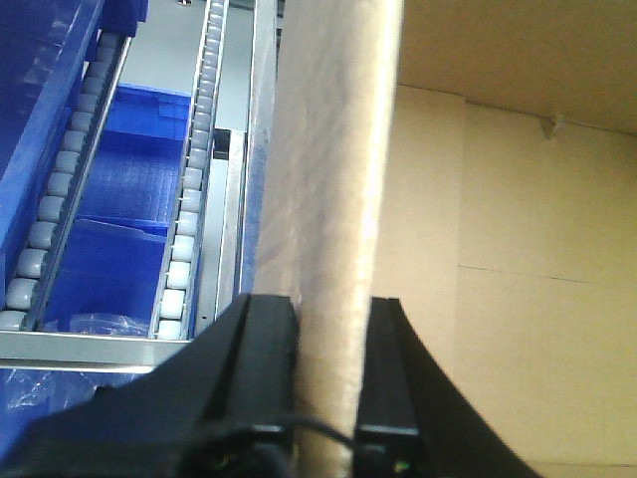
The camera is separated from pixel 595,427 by 34.2 cm.
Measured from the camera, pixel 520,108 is 37.3 cm away.
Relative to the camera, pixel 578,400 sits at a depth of 34.4 cm.
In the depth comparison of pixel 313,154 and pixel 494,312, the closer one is pixel 313,154.
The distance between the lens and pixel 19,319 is 48.3 cm.
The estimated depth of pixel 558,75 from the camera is 32.3 cm.
